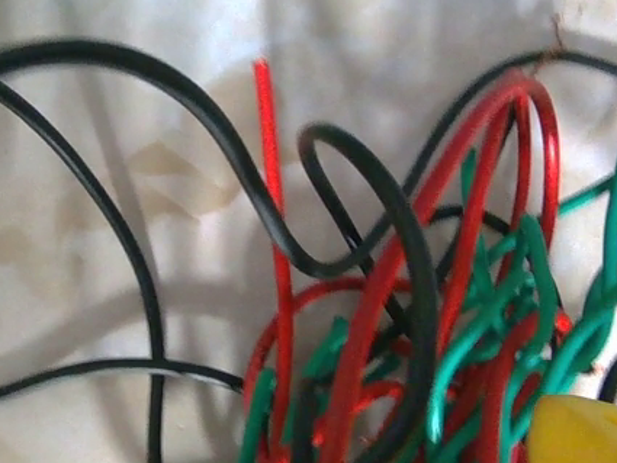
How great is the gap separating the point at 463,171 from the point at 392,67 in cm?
3.2

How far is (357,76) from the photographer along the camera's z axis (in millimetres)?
144

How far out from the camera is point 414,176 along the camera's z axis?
5.74 inches

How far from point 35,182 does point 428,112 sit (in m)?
0.097

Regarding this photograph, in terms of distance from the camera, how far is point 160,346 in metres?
0.123

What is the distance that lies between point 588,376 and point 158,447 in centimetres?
11.5

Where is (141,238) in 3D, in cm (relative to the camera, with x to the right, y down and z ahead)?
(-3.7, 0.2, 12.4)

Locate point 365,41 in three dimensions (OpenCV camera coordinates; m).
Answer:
(0.014, -0.048, 0.145)

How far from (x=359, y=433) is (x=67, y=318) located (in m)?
0.072

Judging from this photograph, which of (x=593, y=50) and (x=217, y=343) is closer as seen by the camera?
(x=217, y=343)

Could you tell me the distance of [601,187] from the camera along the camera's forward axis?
0.164 meters

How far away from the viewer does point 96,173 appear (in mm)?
121

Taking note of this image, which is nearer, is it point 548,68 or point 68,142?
point 68,142

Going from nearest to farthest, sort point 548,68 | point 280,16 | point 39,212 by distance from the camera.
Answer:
point 39,212
point 280,16
point 548,68

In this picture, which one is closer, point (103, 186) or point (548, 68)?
point (103, 186)

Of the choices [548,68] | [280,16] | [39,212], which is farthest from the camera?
[548,68]

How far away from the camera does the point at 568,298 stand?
0.162 m

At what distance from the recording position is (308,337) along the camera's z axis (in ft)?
0.445

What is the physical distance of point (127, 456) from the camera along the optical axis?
0.394 ft

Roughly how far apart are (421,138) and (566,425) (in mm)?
80

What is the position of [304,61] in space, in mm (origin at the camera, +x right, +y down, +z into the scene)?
(-1, -42, 139)

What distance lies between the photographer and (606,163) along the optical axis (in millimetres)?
169
